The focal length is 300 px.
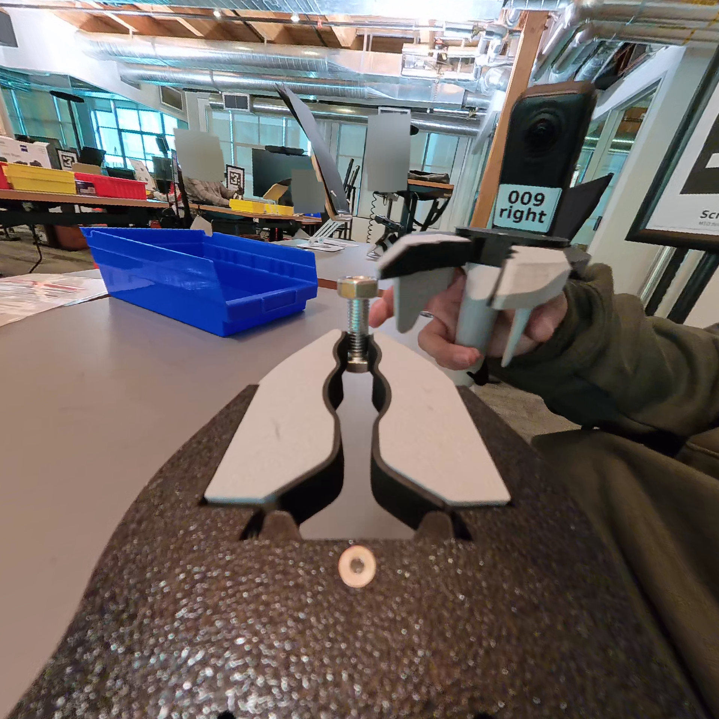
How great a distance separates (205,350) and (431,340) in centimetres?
28.4

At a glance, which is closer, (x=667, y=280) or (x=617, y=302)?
(x=617, y=302)

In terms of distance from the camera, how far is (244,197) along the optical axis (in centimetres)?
400.4

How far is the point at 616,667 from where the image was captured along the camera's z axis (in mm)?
40

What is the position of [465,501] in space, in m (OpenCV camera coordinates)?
(0.022, 0.029, 0.063)

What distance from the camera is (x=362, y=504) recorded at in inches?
7.93

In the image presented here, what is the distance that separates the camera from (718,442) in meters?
0.213

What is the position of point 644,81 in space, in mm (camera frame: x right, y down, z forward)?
(2880, -2812, 3046)

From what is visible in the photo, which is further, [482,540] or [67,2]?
[67,2]

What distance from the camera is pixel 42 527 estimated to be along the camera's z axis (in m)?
0.164

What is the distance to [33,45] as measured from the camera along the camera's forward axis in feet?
15.865

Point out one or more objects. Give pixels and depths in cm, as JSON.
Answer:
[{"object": "blue bin", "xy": [202, 276], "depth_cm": 36.9}, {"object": "silver hex bolt", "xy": [357, 307], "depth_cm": 12.3}, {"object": "nut", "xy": [357, 363], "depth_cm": 12.6}, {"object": "grey table", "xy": [117, 389], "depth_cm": 28.0}]

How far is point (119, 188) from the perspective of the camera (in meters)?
1.785

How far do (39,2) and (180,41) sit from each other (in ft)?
5.244

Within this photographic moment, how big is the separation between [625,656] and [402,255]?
0.140 meters

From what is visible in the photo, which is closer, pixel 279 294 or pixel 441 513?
pixel 441 513

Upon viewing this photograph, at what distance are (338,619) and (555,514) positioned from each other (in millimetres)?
46

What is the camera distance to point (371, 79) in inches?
189.00
